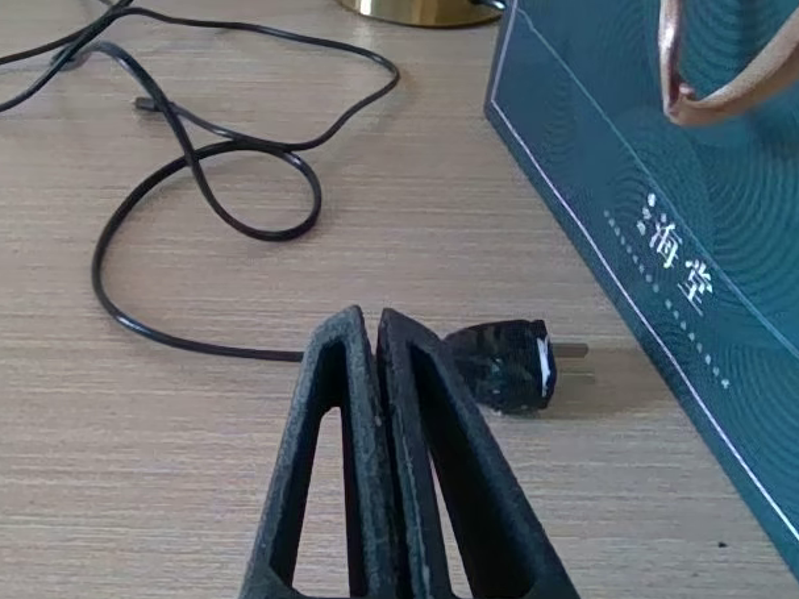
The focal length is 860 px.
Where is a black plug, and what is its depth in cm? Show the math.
Pixel: (504, 352)
Opposite edges: (469, 327), (553, 390)
Apparent size = √((553 − 469)² + (390 − 327)²) = 105 px
True size ≈ 3.3 cm
Depth = focal length × true size / apparent size = 860 × 3.3 / 105 = 27.0 cm
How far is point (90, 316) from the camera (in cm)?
30.7
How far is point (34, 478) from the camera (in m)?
0.259
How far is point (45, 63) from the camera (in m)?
0.426
